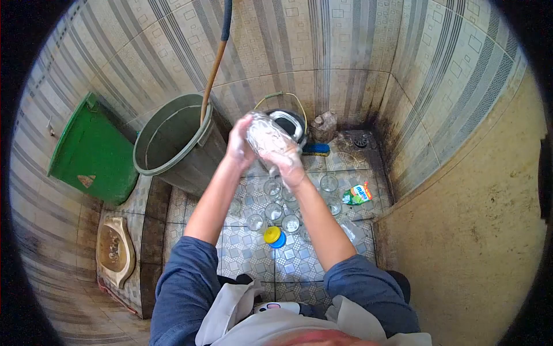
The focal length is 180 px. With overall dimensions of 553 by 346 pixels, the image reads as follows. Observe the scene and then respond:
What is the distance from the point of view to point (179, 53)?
467 millimetres

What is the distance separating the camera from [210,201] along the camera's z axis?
340 mm

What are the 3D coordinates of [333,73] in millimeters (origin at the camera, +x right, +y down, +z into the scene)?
(211, -424, 607)

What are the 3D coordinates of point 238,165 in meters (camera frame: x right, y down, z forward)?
(-0.087, -0.026, 0.354)

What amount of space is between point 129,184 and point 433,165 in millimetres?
1344

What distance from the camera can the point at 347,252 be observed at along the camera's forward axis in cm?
32.2

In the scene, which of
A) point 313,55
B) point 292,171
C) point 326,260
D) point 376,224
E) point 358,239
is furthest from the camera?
point 358,239

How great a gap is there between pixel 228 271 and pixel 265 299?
20.8 centimetres

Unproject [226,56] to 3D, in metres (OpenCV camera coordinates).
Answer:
(-0.205, -0.457, 0.529)

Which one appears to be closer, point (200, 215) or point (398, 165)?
point (200, 215)

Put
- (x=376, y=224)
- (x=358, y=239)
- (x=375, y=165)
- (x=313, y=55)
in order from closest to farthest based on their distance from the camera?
(x=313, y=55)
(x=376, y=224)
(x=358, y=239)
(x=375, y=165)

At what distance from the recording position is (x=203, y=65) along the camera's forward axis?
543 mm

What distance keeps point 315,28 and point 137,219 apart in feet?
3.837

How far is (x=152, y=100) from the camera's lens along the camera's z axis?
0.660m

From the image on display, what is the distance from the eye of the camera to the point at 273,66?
587 mm

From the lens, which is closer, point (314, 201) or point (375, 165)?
point (314, 201)

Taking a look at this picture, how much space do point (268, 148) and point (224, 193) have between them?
13.0cm

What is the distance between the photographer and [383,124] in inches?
29.67

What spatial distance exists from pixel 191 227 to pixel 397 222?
0.553m

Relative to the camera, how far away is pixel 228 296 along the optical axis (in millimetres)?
207

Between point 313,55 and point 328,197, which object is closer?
point 313,55

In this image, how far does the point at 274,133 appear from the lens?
0.319 m

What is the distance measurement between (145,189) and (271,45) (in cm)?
90.9
